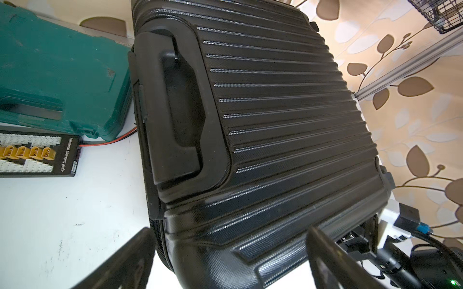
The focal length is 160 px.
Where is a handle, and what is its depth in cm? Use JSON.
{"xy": [177, 161], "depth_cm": 15.0}
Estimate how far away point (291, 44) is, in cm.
27.5
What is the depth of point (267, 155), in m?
0.182
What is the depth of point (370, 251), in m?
0.313
